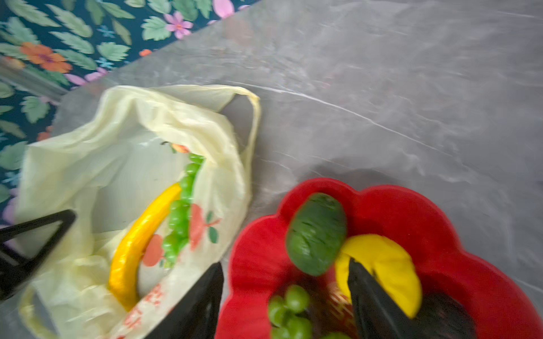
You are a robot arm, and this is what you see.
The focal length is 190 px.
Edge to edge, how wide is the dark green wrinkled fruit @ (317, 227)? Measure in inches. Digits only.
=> 1.9
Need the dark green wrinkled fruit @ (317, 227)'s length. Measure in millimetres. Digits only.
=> 70
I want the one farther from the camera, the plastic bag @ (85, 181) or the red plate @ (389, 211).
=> plastic bag
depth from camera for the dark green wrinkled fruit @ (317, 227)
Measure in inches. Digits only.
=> 6.7
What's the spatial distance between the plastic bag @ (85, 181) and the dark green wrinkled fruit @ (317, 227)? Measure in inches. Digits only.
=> 14.4
